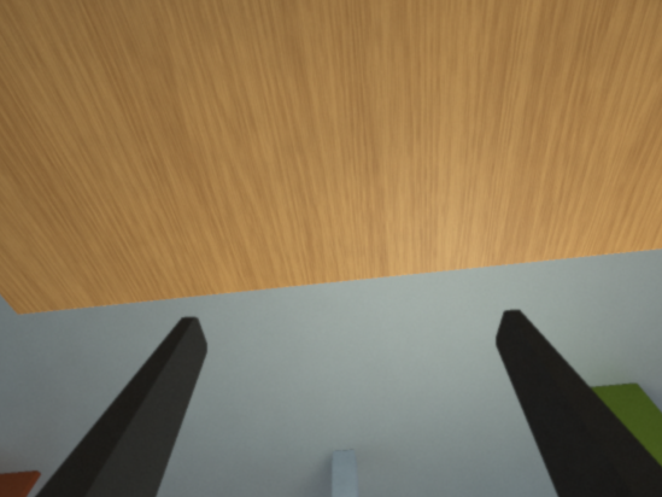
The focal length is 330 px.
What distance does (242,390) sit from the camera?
1353 millimetres

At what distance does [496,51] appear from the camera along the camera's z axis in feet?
0.542

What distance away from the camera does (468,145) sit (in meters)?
0.193

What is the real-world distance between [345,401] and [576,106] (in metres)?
1.404

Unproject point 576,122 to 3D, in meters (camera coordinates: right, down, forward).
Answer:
(0.143, -0.073, 0.185)

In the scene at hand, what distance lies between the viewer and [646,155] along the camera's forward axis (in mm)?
195

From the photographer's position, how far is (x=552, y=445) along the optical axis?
0.257ft

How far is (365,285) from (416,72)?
0.901m

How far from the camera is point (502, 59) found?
0.549 feet

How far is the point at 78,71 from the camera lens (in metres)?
0.175

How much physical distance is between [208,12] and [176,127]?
6.2 centimetres

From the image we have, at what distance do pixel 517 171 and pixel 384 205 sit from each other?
8.6 cm

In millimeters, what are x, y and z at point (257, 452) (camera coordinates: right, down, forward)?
(-337, 948, 1627)

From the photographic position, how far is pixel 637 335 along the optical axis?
46.16 inches

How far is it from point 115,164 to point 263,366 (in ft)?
3.855

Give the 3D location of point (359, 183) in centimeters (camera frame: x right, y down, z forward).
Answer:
(1.9, -4.1, 20.8)

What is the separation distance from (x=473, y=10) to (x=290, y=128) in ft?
0.361

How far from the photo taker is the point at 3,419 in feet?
4.792
